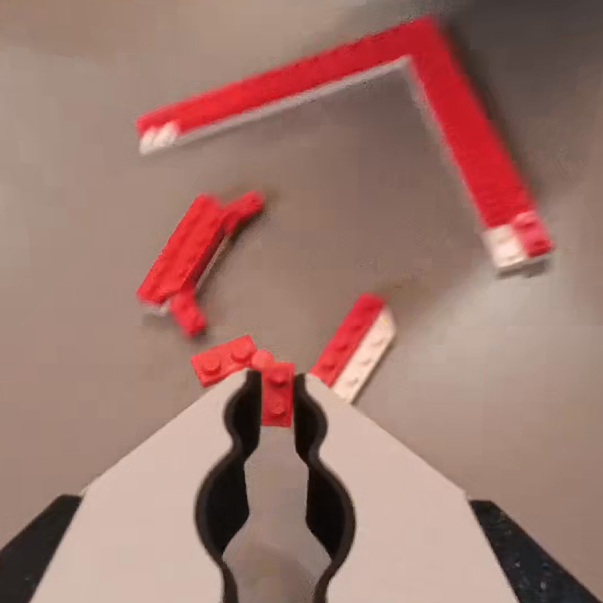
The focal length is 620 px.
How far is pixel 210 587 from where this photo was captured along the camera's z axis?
7.3cm

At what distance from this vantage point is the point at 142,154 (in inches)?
11.23

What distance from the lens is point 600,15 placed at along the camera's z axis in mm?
278

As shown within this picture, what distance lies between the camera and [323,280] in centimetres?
22.5

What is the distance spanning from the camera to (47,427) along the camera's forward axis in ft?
0.683

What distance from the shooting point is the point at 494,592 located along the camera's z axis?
0.245 ft

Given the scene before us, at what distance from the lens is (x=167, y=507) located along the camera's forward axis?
0.088 meters

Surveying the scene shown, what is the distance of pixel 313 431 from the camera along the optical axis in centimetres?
11.5
